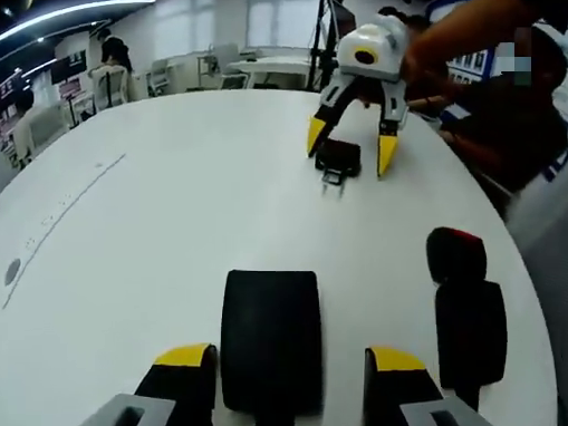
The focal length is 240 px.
Determine whether pixel [356, 48] or pixel [415, 310] is closer to the camera.
Answer:
Pixel [415, 310]
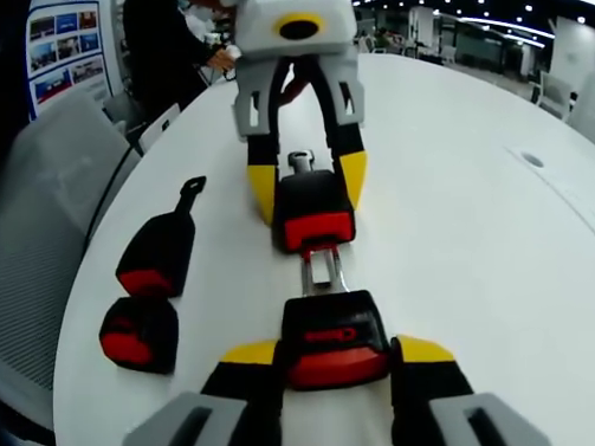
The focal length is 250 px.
Determine whether pixel [448, 41] or pixel [314, 444] is closer to the camera.
Answer:
Pixel [314, 444]
